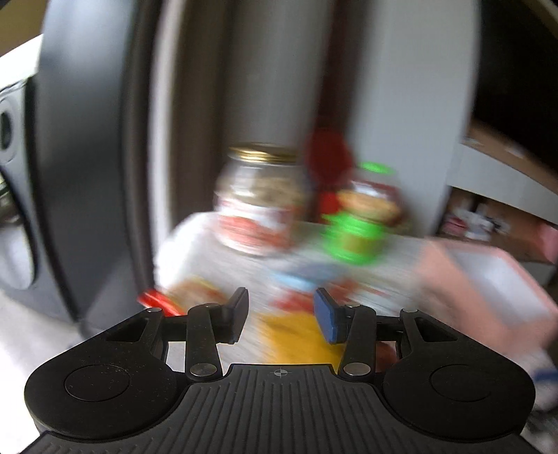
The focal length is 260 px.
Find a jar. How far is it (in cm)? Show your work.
Position in the image: (260, 194)
Edge pixels: (248, 253), (271, 144)
Apparent size = √((271 − 248)² + (253 − 144)²) = 111 px
Physical size ≈ 15.0 cm
Depth = focal length × physical size / apparent size = 260 × 15.0 / 111 = 35.1 cm
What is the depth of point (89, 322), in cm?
70.2
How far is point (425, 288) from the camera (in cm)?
33.9
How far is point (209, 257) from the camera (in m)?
0.337
